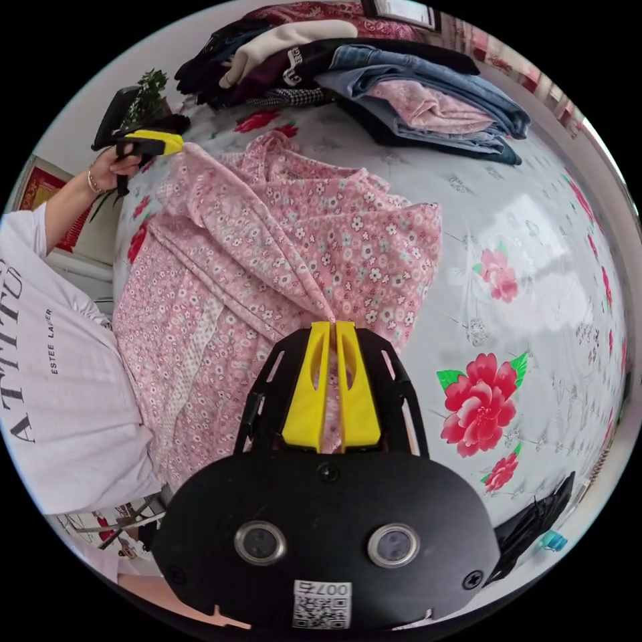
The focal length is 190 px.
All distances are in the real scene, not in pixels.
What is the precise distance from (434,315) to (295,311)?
0.532ft

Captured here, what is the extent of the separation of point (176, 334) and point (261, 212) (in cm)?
20.5

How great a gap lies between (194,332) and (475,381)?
0.38 metres

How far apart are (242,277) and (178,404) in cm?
20.8

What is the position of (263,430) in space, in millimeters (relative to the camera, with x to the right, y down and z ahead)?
(-20, 38, 62)

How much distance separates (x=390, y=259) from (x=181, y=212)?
310mm

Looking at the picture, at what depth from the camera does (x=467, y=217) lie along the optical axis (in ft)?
0.64

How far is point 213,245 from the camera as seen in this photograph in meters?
0.22

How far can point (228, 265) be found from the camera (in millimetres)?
218

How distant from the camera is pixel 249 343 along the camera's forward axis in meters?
0.21

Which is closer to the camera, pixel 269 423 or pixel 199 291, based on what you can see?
pixel 269 423

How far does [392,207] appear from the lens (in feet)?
0.55

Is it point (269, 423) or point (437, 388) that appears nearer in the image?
point (269, 423)

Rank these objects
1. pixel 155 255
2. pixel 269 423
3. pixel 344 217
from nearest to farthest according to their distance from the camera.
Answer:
pixel 269 423, pixel 344 217, pixel 155 255

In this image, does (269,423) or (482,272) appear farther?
(482,272)

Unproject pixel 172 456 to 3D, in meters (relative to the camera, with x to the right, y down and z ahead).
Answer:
(-0.255, 0.224, 0.221)

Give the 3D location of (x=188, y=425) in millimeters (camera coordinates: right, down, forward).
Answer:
(-194, 146, 219)

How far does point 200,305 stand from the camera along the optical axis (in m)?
0.23

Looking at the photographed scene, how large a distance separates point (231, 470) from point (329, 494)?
0.03 m

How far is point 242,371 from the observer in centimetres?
21.2

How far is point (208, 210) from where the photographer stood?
0.21 meters

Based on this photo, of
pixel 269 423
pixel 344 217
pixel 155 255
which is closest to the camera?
pixel 269 423

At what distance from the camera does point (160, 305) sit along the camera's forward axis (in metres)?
0.24
